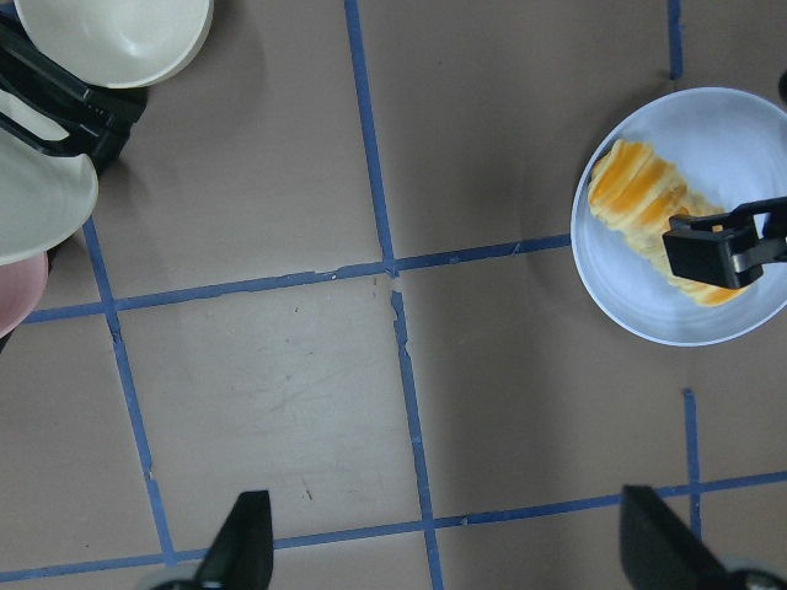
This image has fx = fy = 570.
After a 20 inches push forward along its pointing axis, is the end effector still shy of the bread at [637, 189]?
Nope.
What advance is still needed to bring the fingertips level with the plate at [722, 135]? Give it in inches. Tell me briefly.
Something like 12.2 inches.
Would the gripper have to move left or right to meet the bread at [637, 189]? Tell me briefly.
Easy: right.
In the wrist view, how should the gripper be shifted to sit in line with the plate at [722, 135]? Give it in inches. Answer in a sentence.
Adjust 9.5 inches right and 6.0 inches up.
